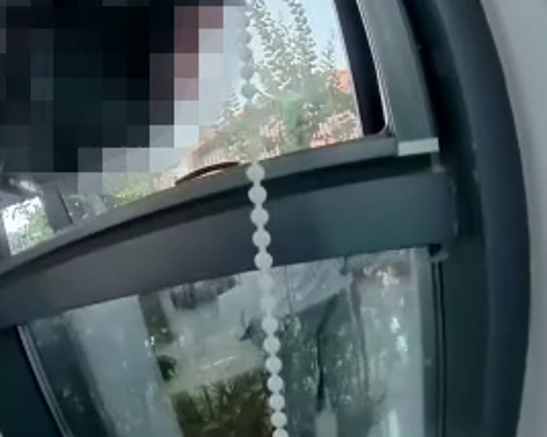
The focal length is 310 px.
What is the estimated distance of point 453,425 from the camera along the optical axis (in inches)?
10.19

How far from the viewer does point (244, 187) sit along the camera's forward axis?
0.930ft

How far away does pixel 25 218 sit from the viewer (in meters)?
0.585

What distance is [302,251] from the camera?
282 millimetres

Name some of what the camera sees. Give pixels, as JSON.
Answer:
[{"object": "chain", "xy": [265, 286]}]

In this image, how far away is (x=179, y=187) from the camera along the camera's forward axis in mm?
297

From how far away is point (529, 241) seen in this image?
7.34 inches

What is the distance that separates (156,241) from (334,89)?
1.112ft

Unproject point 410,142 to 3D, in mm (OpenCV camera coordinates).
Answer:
(106, -64, 245)

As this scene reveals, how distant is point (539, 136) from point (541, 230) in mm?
61

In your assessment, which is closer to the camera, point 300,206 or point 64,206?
point 300,206

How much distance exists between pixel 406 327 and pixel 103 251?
0.380 m

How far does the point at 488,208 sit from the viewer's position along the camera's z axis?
196 mm

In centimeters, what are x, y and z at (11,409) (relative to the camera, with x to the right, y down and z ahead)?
(-50.6, 30.7, 40.4)

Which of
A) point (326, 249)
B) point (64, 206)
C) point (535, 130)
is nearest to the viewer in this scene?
point (535, 130)

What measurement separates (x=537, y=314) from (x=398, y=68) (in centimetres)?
21.5

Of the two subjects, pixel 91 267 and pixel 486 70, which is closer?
pixel 486 70

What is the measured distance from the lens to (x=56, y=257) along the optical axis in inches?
13.81
